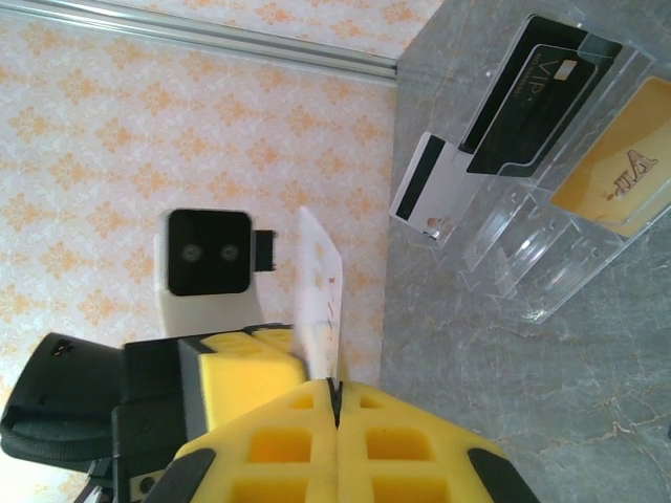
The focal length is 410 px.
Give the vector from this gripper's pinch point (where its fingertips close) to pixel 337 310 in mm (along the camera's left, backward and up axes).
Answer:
(1, -1, 21)

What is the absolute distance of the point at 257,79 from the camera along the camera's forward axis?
732 millimetres

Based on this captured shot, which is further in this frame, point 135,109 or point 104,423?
point 135,109

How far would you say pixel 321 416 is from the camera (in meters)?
0.073

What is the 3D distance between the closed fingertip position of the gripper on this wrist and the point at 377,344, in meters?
0.687

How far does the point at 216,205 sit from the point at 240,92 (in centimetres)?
20.7

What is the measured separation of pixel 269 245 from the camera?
21.4 cm

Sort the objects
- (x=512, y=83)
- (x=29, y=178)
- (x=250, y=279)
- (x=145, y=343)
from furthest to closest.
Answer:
(x=29, y=178) > (x=512, y=83) > (x=250, y=279) > (x=145, y=343)

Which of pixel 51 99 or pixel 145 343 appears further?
pixel 51 99

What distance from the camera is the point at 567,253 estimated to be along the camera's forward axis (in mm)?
305

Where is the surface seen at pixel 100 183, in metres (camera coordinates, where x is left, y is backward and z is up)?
(0.391, -0.664, 0.105)

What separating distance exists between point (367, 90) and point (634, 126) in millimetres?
617

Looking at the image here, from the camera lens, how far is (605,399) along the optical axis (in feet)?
0.880

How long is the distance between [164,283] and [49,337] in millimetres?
95

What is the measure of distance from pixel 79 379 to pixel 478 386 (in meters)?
0.346

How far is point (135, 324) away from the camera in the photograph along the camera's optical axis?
2.184 ft

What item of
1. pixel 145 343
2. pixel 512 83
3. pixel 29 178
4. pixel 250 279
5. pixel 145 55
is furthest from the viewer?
pixel 145 55

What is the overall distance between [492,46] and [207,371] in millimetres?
441

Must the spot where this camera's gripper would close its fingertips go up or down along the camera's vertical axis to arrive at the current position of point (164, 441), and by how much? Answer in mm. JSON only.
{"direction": "down", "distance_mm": 46}

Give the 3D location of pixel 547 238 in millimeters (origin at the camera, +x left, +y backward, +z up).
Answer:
(-161, -315, 7)

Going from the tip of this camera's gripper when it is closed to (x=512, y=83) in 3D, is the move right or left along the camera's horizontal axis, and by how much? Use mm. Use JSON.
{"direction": "right", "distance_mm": 101}

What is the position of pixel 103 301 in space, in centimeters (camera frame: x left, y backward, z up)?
(38.1, -65.6, -8.6)

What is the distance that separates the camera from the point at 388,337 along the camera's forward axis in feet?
2.177

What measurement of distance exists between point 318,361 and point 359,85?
2.460 feet

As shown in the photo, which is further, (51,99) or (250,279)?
(51,99)

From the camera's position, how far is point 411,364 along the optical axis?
570 mm

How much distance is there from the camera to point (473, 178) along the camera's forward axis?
0.312 m
